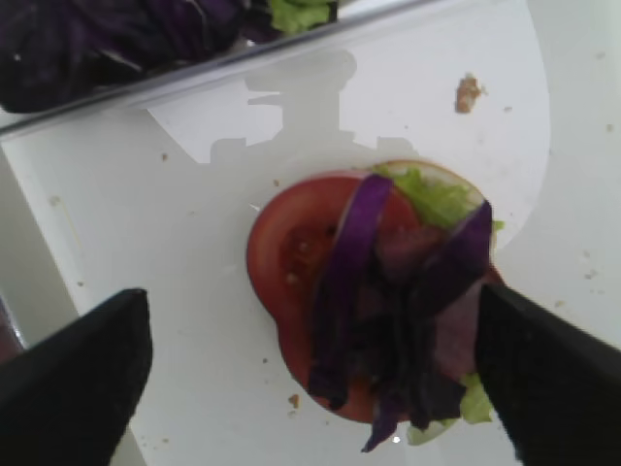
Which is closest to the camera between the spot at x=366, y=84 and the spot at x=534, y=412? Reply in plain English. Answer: That would be the spot at x=534, y=412.
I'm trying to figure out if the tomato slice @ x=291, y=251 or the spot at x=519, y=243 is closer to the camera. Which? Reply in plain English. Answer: The closer one is the tomato slice @ x=291, y=251.
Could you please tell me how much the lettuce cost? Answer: Sorry, the photo can't show that.
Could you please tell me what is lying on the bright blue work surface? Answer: The surface is actually white, with food on it.
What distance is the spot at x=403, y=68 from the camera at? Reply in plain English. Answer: Its depth is about 17.2 centimetres.
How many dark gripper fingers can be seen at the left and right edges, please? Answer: There are two dark gripper fingers, one on each side.
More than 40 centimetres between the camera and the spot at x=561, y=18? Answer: no
